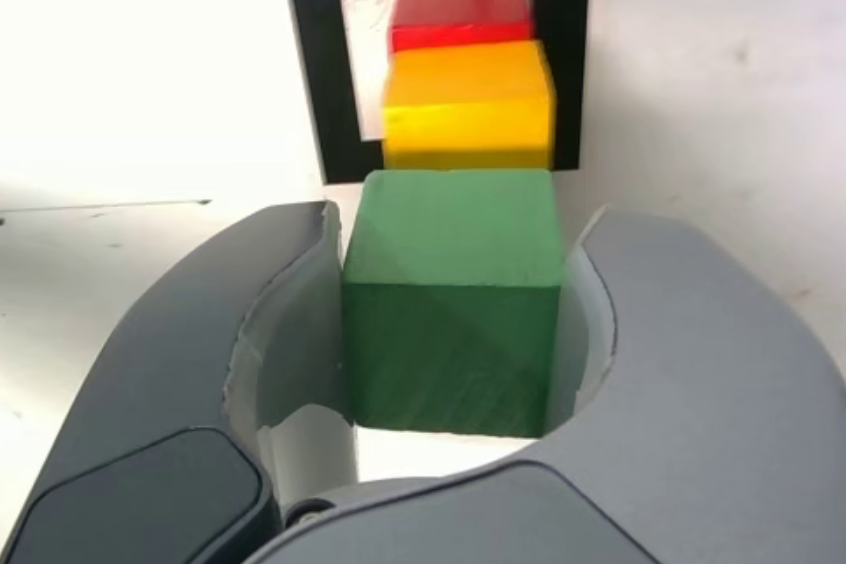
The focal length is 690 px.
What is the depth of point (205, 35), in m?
0.244
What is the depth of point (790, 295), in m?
0.273
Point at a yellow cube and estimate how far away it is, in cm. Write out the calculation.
Pixel: (472, 105)
Edges: (383, 107), (551, 104)
Span in the image = √((551 − 383)² + (107 − 104)²) = 168 px
Physical span ≈ 3.9 cm
Distance from the camera = focal length × physical span / span in the image = 690 × 3.9 / 168 = 16.0 cm
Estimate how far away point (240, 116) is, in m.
0.262
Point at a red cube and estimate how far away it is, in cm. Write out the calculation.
Pixel: (433, 16)
Edges: (390, 21), (530, 8)
Span in the image = √((530 − 390)² + (21 − 8)²) = 141 px
Physical span ≈ 4.1 cm
Distance from the camera = focal length × physical span / span in the image = 690 × 4.1 / 141 = 20.1 cm
